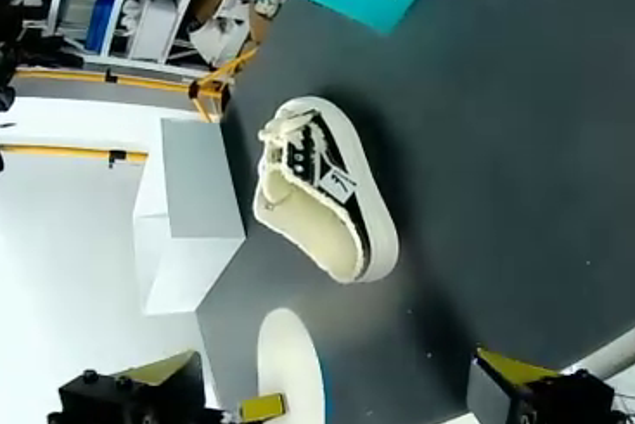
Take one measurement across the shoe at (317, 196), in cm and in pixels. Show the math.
Actual size ≈ 13.2 cm
Endpoints: (258, 221), (370, 175)
Size in the image = √((370 - 258)² + (221 - 175)²) = 121 px
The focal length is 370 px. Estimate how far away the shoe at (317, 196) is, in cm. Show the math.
Distance from the camera = focal length × actual size / size in the image = 370 × 13.2 / 121 = 40.4 cm
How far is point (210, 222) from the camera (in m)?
0.61
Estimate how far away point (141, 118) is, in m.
2.01
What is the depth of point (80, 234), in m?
1.53
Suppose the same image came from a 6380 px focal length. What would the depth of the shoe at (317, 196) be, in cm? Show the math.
Distance from the camera = focal length × actual size / size in the image = 6380 × 13.2 / 121 = 696.0 cm
